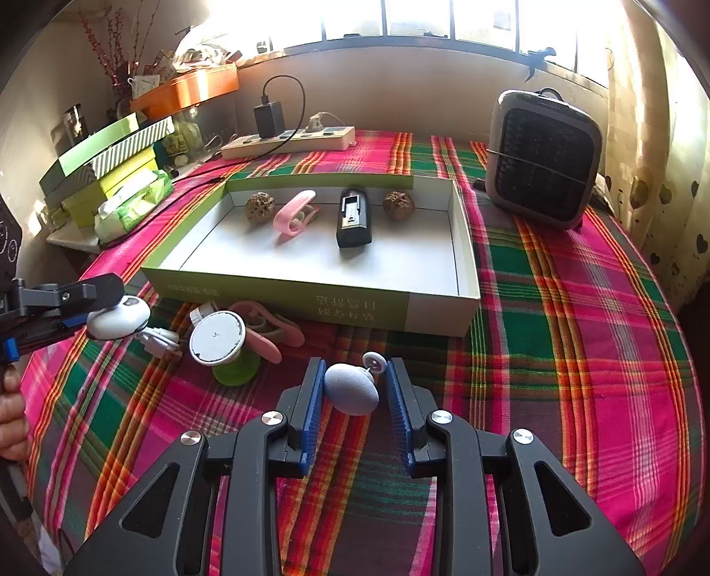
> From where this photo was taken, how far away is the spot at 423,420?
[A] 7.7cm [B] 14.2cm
A
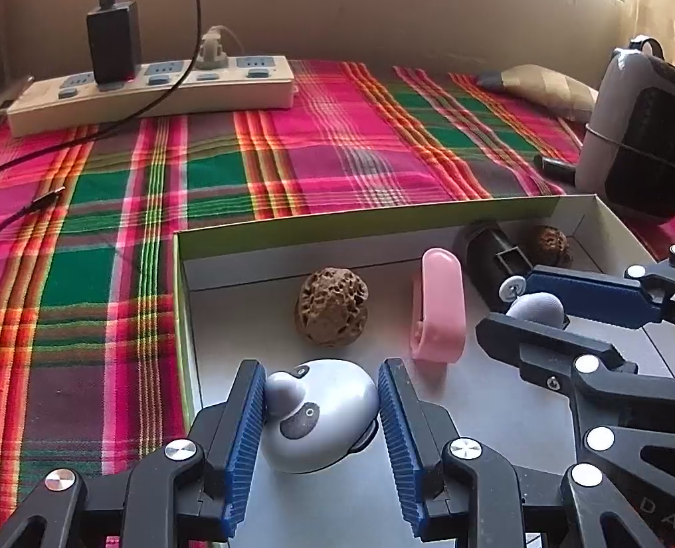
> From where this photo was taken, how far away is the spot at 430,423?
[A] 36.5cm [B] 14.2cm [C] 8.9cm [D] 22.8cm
C
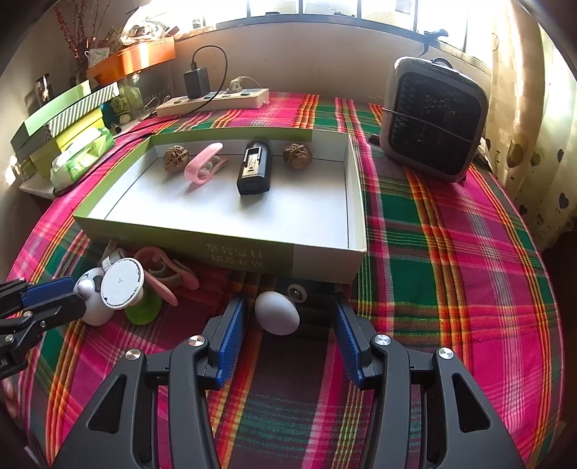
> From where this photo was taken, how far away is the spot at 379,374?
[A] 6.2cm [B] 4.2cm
A
